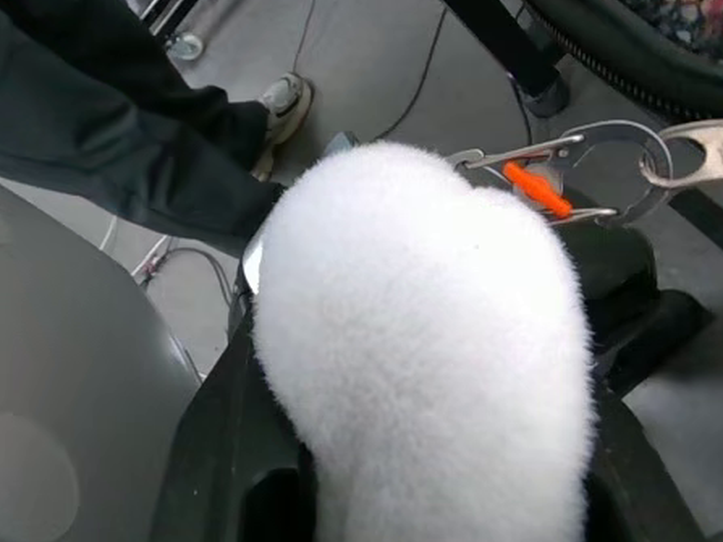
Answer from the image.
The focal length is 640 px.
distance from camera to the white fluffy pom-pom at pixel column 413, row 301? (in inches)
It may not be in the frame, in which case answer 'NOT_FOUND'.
2.3 in
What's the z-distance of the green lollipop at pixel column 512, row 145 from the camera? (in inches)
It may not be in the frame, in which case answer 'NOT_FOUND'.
NOT_FOUND
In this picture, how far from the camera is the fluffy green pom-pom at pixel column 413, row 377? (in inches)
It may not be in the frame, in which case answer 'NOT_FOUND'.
NOT_FOUND
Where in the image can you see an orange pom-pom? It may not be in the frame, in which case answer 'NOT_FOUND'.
NOT_FOUND
